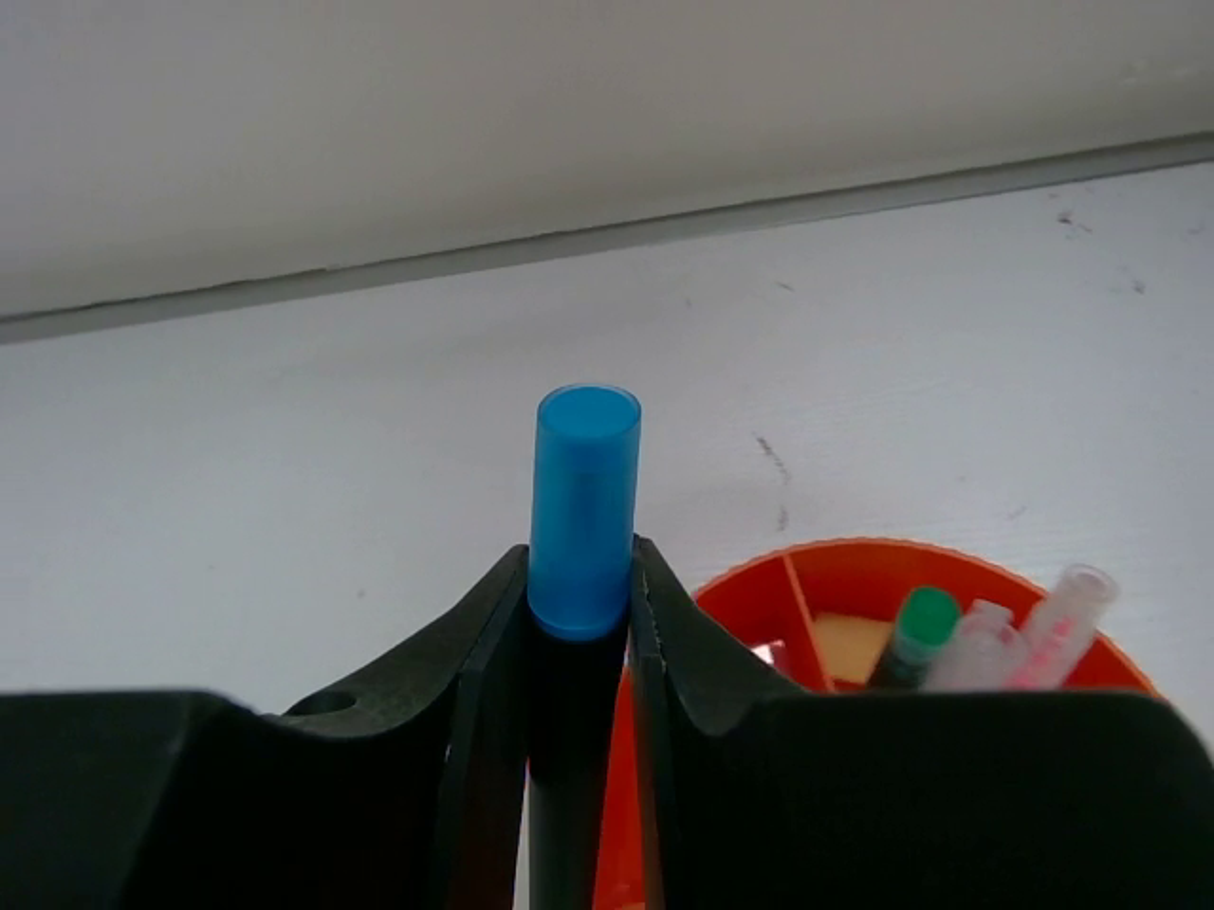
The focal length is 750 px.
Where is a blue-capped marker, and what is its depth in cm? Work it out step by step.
Location: (588, 425)
Edge pixels: (575, 640), (591, 385)
Size in the image = √((591 − 575)² + (640 − 385)²) = 256 px
Physical size ≈ 3.9 cm
Distance = focal length × physical size / size in the image = 750 × 3.9 / 256 = 11.4 cm
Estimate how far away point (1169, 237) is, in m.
0.33
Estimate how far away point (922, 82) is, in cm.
32.6
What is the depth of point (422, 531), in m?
0.33
